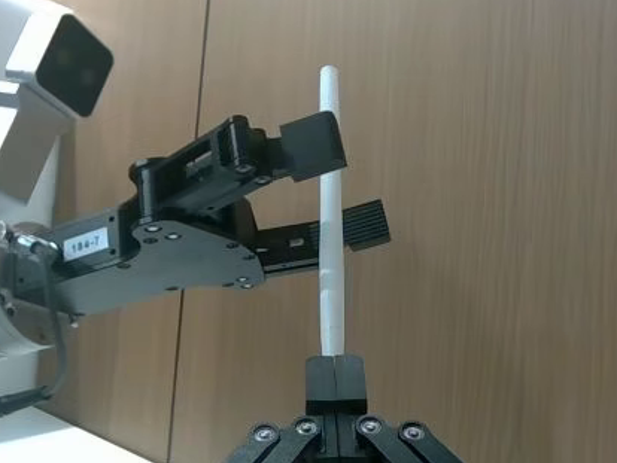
Input: depth from camera for point 63,258
Roughly is fine. Tell me briefly.
Output: That's 11 in.
Input: Tell me the distance from the viewpoint to point 112,439. Roughly is fine. Tell me briefly.
Output: Somewhere near 34 in.
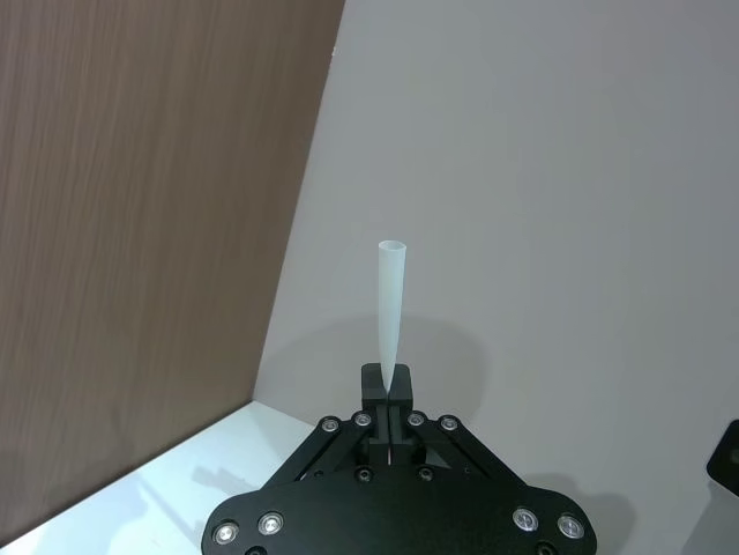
Input: depth from camera for point 584,47
Roughly is fine. Tell me briefly.
Output: That's 23 in.
Input: Tell me the distance from the viewpoint to point 465,319. Roughly is fine. Tell me briefly.
Output: Somewhere near 27 in.
